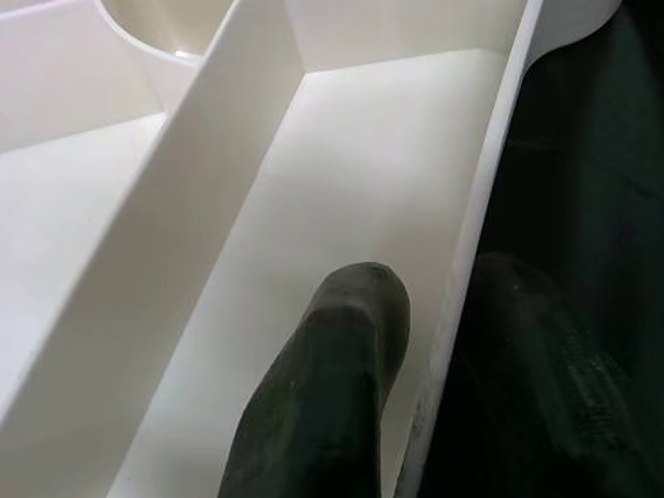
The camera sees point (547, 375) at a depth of 0.06 m.
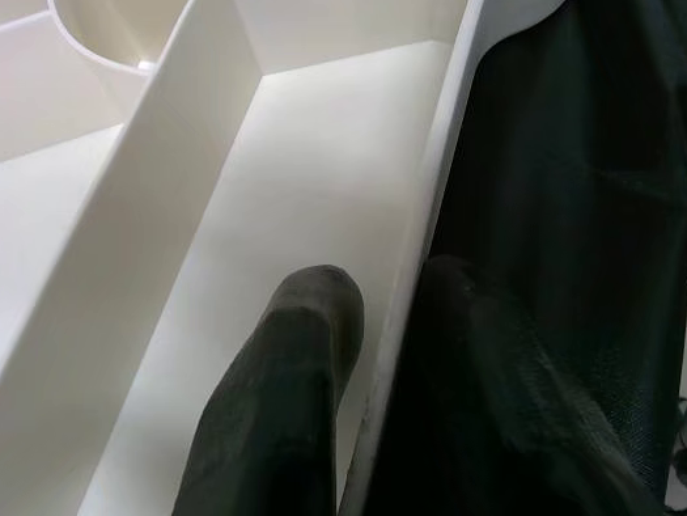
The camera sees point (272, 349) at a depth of 0.07 m.
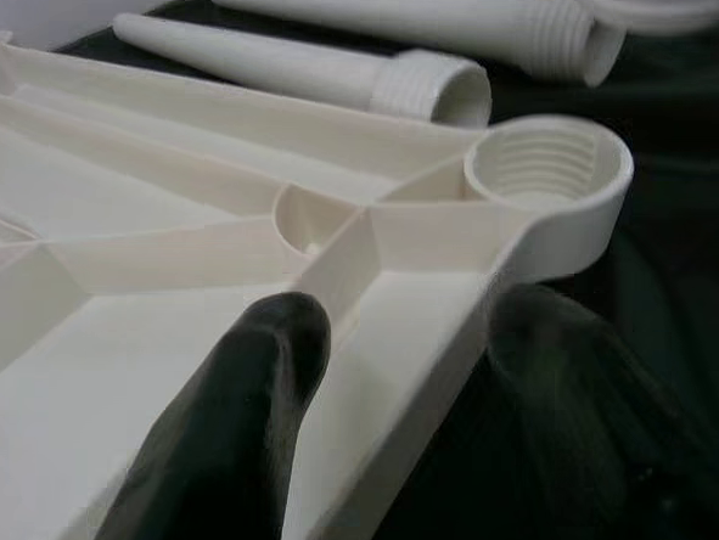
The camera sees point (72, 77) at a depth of 0.33 m.
